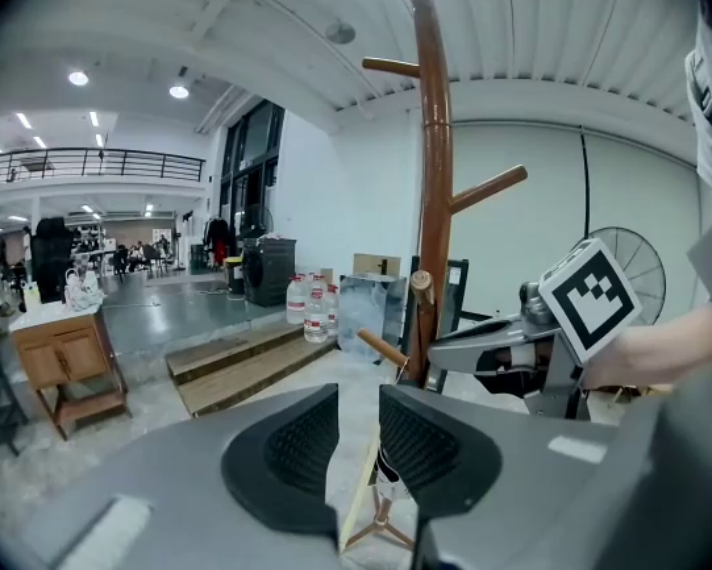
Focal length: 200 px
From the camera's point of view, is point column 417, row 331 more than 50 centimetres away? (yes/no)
no
